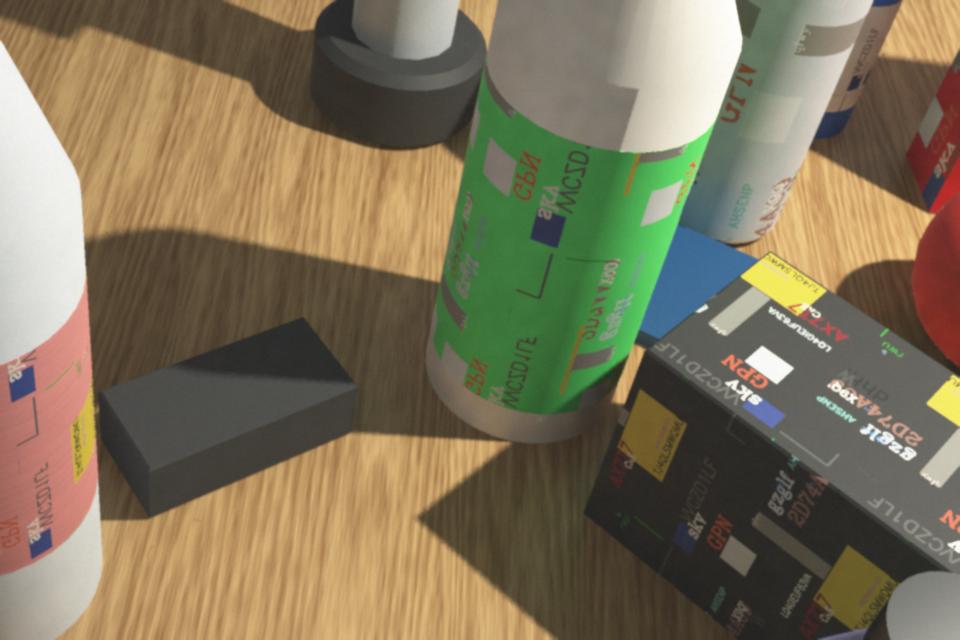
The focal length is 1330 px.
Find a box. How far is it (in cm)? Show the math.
Position in the image: (225, 414)
Edge pixels: (113, 459), (339, 363)
Size in pixels = sqrt((339 - 113)^2 + (459 - 363)^2) = 246 px
True size: about 7.4 cm
Distance = focal length * true size / size in pixels = 1330 * 7.4 / 246 = 40.0 cm
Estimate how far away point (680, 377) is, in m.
0.36
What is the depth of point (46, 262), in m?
0.27
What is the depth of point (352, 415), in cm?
42.1
